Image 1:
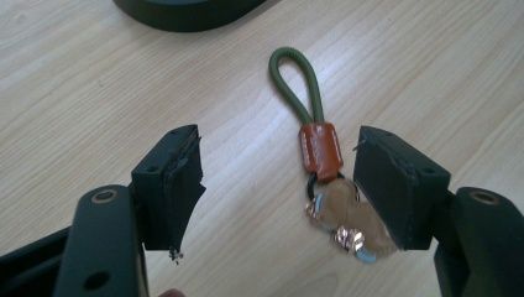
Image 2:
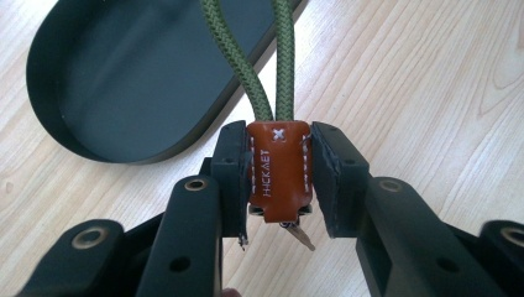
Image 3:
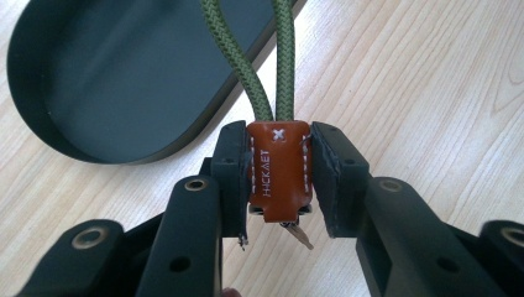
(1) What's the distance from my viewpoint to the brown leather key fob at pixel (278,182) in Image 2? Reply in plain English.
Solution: The camera is separated from the brown leather key fob at pixel (278,182) in Image 2 by 103 mm.
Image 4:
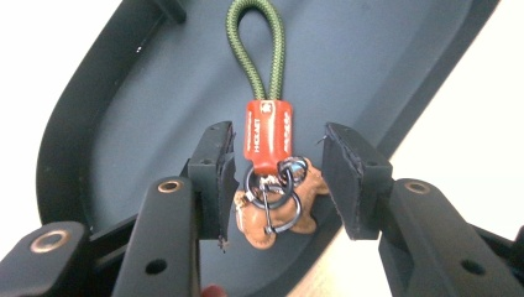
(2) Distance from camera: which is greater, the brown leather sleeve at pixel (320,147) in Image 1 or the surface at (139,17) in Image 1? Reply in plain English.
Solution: Of the brown leather sleeve at pixel (320,147) in Image 1 and the surface at (139,17) in Image 1, the more remote from the camera is the surface at (139,17) in Image 1.
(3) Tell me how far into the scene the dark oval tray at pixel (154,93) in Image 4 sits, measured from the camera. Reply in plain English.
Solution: Seen from the camera, the dark oval tray at pixel (154,93) in Image 4 lies at a depth of 165 mm.
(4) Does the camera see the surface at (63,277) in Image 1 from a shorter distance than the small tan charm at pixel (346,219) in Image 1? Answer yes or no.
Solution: yes
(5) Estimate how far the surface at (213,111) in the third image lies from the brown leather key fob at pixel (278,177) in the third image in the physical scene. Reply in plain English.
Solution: Measured in 3D, the distance from the brown leather key fob at pixel (278,177) in the third image to the surface at (213,111) in the third image is 120 mm.
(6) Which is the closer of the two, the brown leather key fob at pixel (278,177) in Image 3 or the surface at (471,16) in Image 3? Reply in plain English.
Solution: From the camera's viewpoint, the closer of the brown leather key fob at pixel (278,177) in Image 3 and the surface at (471,16) in Image 3 is the brown leather key fob at pixel (278,177) in Image 3.
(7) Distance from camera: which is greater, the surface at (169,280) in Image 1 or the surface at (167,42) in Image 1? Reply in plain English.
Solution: Depth comparison of the surface at (169,280) in Image 1 and the surface at (167,42) in Image 1: the farther is the surface at (167,42) in Image 1.
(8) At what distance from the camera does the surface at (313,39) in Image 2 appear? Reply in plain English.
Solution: The depth at the surface at (313,39) in Image 2 is 236 mm.
